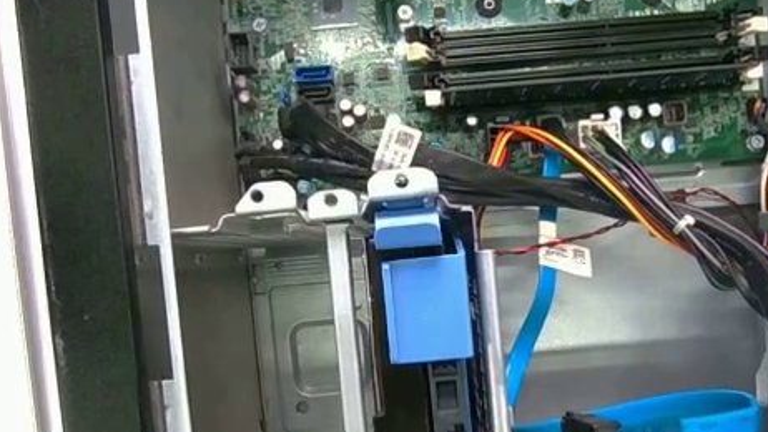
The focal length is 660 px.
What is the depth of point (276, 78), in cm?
30.2
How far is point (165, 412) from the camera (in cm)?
15.6
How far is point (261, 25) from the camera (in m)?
0.30
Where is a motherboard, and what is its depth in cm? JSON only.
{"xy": [461, 4], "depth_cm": 30.3}
